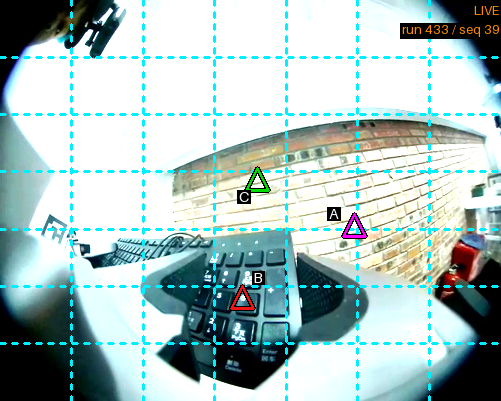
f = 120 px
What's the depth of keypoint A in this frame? 15.3 inches
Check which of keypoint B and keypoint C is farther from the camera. keypoint C
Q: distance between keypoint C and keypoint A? 18.2 inches
